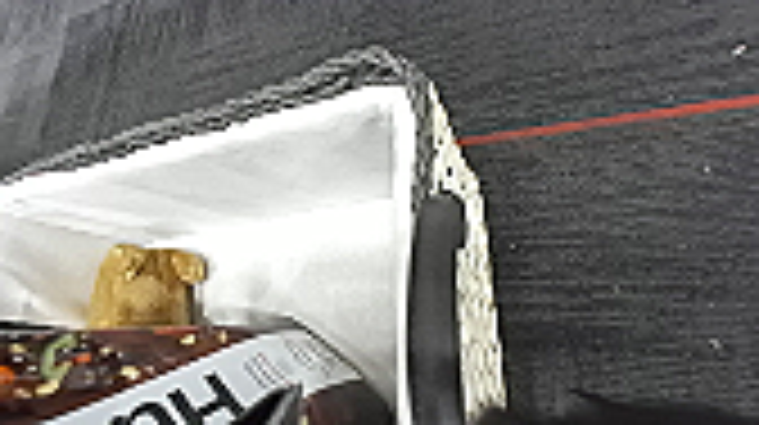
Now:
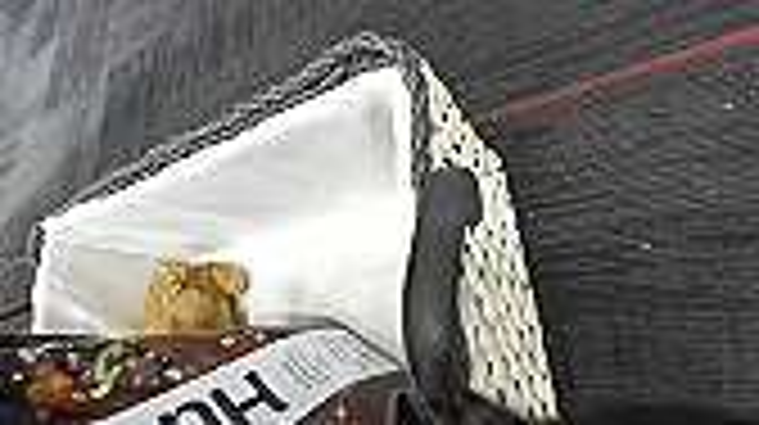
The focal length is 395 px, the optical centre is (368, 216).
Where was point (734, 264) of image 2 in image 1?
[695, 316]
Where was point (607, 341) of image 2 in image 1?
[570, 373]
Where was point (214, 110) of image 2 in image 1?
[189, 85]
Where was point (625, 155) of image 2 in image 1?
[608, 199]
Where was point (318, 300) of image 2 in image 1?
[281, 299]
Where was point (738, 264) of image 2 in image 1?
[699, 316]
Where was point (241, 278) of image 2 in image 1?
[201, 268]
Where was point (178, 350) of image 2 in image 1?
[135, 347]
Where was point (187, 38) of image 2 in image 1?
[166, 1]
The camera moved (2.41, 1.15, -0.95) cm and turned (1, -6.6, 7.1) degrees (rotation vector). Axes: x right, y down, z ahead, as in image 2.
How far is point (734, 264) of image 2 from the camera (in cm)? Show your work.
In image 1: (695, 316)
Lens distortion: small
Without the rotation = (695, 316) rotated by (-1, 6.6, -7.1) degrees = (794, 286)
Disparity in x = 794 - 734 = 60 px
Pixels from centre = 794 - 368 = 426 px
Depth = (focal length * move right - pixels from centre * move ahead) / disparity = (395 * 2.41 - 426 * (-0.95)) / 60 = (951.95 - (-404.7)) / 60 = 1356.65 / 60 = 22.6 cm
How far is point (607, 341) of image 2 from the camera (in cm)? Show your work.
In image 1: (570, 373)
Lens distortion: small
Without the rotation = (570, 373) rotated by (-1, 6.6, -7.1) degrees = (653, 362)
Disparity in x = 653 - 607 = 46 px
Pixels from centre = 653 - 368 = 285 px
Depth = (focal length * move right - pixels from centre * move ahead) / disparity = (395 * 2.41 - 285 * (-0.95)) / 46 = (951.95 - (-270.75)) / 46 = 1222.7 / 46 = 26.6 cm
